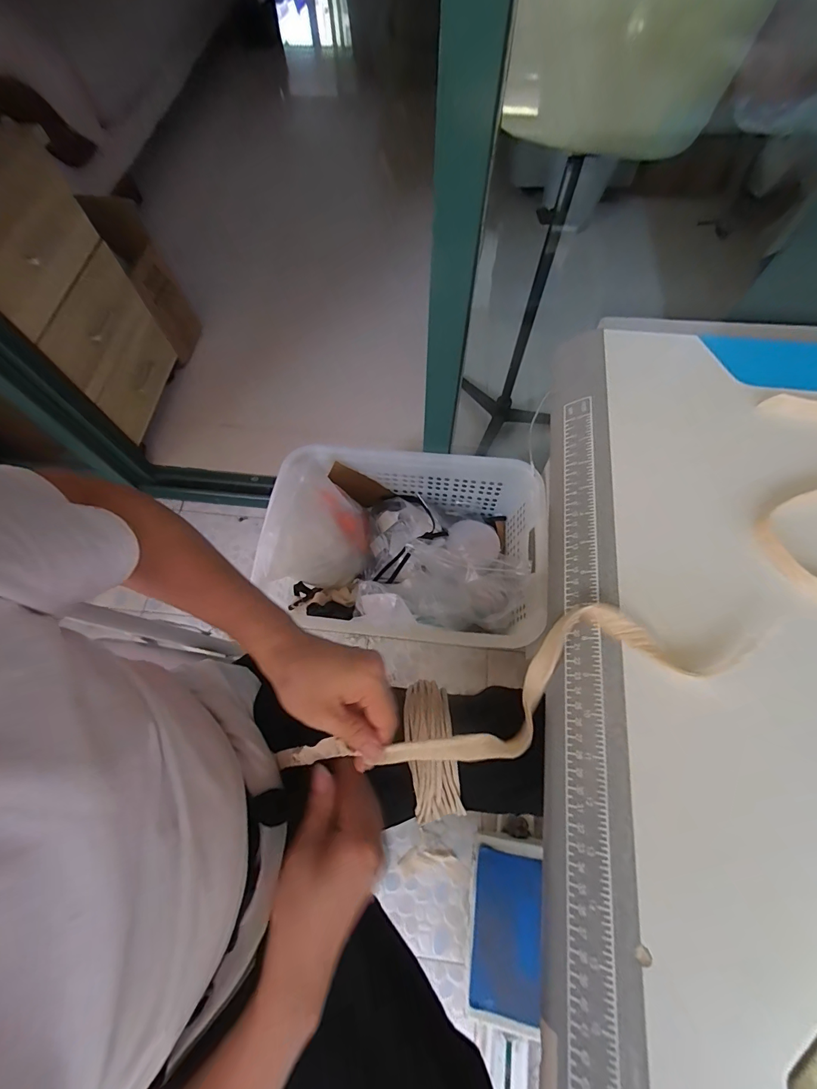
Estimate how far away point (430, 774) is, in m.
0.396
